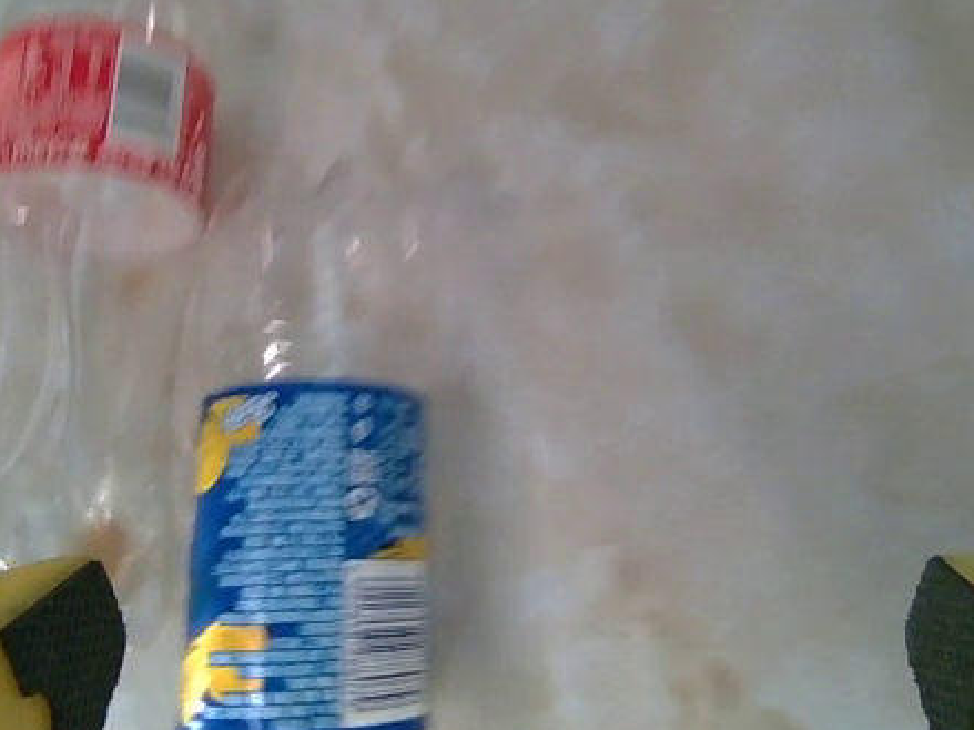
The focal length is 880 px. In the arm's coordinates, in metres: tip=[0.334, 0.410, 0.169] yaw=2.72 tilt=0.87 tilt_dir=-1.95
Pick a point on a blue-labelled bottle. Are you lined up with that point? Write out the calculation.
Blue-labelled bottle: pixel (302, 700)
Where the gripper would land, going straight down: (543, 634)
Gap right in the picture ≈ -0.048 m
Gap up in the picture ≈ -0.014 m
Picture right, in the arm's axes = (cos(yaw), sin(yaw)) = (cos(2.72), sin(2.72)) = (-0.912, 0.409)
Picture up, in the arm's axes = (-sin(yaw), cos(yaw)) = (-0.409, -0.912)
Move = gap right × picture right + gap up × picture up = -0.048 × (-0.912, 0.409) + (-0.014) × (-0.409, -0.912) = (0.050, -0.007) m
Target = tip + move = (0.334, 0.410) + (0.050, -0.007) = (0.384, 0.403) m
Distance to move = √(0.050² + (-0.007)²) = 0.050 m
Lined up (within 0.02 m)? 0.050 ≥ 0.02, so no
